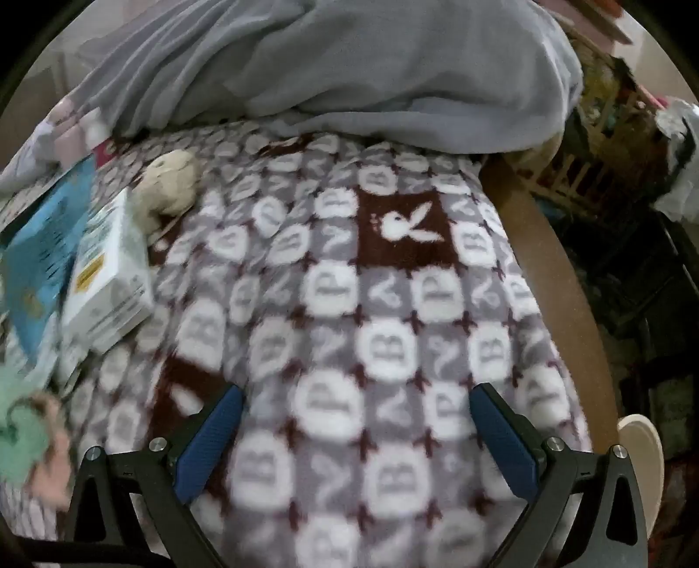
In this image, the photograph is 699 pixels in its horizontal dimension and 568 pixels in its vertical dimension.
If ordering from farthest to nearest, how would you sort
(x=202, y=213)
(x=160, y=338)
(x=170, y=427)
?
1. (x=202, y=213)
2. (x=160, y=338)
3. (x=170, y=427)

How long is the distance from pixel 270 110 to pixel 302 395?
9.56 inches

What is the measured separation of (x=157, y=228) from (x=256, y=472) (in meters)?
0.166

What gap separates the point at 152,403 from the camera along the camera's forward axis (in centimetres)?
8.6

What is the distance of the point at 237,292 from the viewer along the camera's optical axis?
0.113m

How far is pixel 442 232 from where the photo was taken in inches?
4.42

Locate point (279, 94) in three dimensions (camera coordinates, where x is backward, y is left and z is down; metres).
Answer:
(-0.162, 0.059, -0.176)

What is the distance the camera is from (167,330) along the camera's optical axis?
105 millimetres

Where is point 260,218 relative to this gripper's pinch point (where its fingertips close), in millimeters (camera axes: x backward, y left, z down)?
(-7, 51, -87)

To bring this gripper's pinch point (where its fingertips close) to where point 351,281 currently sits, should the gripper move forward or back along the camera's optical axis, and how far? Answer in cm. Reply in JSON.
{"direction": "back", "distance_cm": 2.4}

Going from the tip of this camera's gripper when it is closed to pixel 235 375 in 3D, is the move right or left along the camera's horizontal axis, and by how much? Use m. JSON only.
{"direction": "left", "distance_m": 0.047}

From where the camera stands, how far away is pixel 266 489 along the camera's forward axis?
0.230 ft

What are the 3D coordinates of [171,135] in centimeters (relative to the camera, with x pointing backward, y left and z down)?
(-21.9, 21.8, -21.0)

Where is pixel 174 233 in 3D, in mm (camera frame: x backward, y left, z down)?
(-140, 114, -49)

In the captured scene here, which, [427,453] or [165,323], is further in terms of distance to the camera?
[165,323]

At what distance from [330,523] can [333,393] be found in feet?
0.146

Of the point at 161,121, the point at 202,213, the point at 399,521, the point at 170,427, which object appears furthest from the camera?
the point at 161,121

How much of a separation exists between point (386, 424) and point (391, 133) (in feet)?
0.592

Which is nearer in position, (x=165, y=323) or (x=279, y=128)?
(x=165, y=323)

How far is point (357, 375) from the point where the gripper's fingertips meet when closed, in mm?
43

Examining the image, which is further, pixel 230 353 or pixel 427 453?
pixel 230 353

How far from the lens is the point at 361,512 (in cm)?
6.6

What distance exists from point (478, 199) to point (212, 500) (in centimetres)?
18.1

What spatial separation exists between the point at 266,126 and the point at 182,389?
0.747 ft

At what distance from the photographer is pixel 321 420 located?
8.2 centimetres

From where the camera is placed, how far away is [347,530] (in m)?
0.063

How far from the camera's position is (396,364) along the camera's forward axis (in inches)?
3.52
